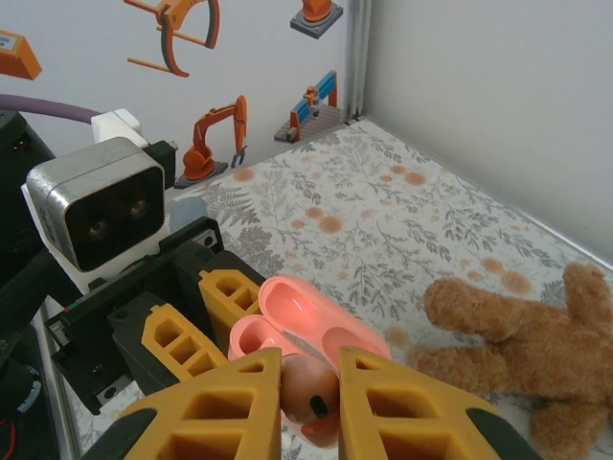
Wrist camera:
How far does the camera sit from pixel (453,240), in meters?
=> 0.610 m
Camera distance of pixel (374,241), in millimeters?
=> 612 mm
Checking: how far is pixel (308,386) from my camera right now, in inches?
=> 3.3 in
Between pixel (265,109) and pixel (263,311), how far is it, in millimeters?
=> 717 mm
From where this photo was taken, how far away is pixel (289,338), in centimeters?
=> 15.0 cm
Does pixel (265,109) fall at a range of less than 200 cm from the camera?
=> yes
